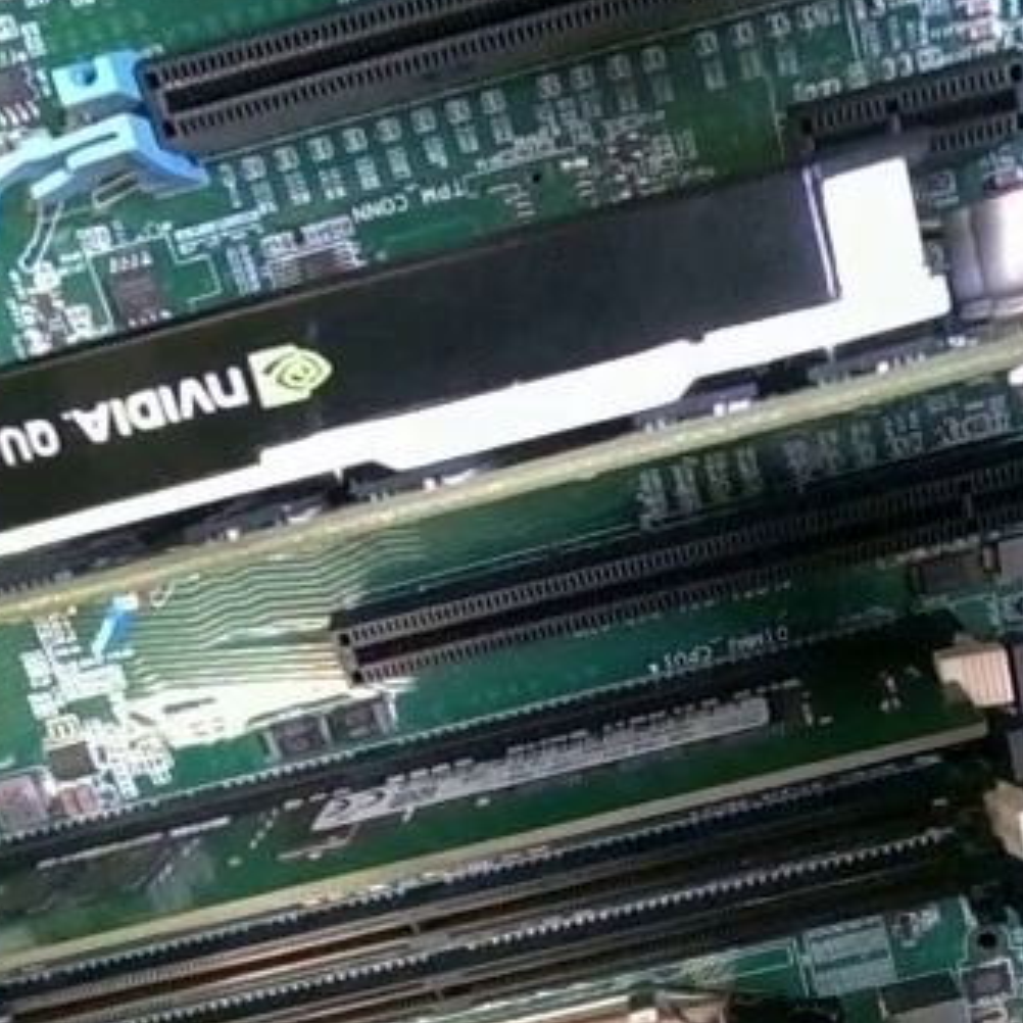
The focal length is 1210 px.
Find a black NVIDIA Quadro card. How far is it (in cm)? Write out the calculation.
Position in the image: (537, 335)
Edges: (286, 295), (333, 473)
Size in the image = √((333 - 286)² + (473 - 295)²) = 184 px
Physical size ≈ 1.1 cm
Distance = focal length × physical size / size in the image = 1210 × 1.1 / 184 = 7.2 cm
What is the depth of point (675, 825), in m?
0.16
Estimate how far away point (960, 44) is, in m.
0.13
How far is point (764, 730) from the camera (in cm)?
13.1
